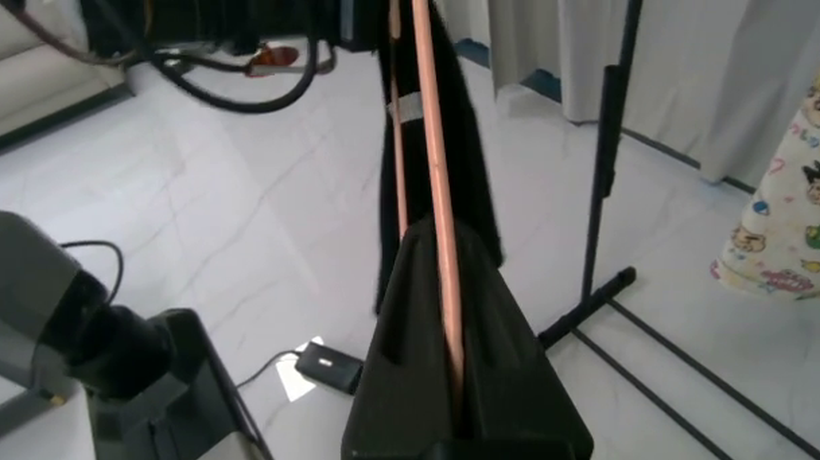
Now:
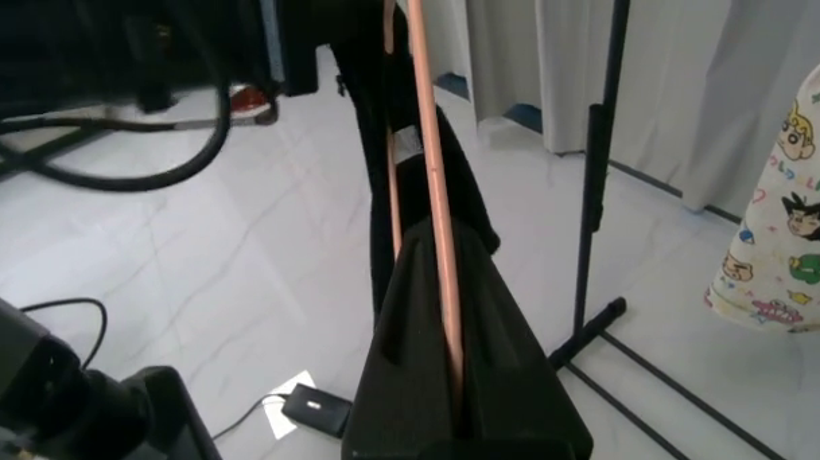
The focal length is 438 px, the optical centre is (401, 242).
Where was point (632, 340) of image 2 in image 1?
[639, 309]
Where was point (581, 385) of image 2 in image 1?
[585, 350]
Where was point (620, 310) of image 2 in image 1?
[629, 279]
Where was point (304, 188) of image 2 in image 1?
[319, 155]
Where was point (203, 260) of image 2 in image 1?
[220, 223]
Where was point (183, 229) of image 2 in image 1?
[200, 193]
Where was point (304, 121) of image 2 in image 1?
[320, 88]
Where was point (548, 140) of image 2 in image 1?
[567, 109]
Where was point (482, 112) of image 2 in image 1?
[501, 79]
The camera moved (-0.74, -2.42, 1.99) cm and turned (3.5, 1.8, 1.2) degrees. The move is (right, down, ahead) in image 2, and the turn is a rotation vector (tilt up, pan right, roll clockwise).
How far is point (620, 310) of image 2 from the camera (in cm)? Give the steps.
Match in image 1: (629, 279)
Lens distortion: small
Without the rotation = (629, 279) rotated by (-3.5, -1.8, -1.2) degrees = (614, 301)
Disparity in y = 301 - 310 = -9 px, too small to triangulate
Depth ≈ 124.3 cm
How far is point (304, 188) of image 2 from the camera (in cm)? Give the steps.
Match in image 1: (319, 155)
Lens distortion: small
Without the rotation = (319, 155) rotated by (-3.5, -1.8, -1.2) degrees = (304, 184)
Disparity in y = 184 - 188 = -4 px, too small to triangulate
Depth ≈ 200.9 cm
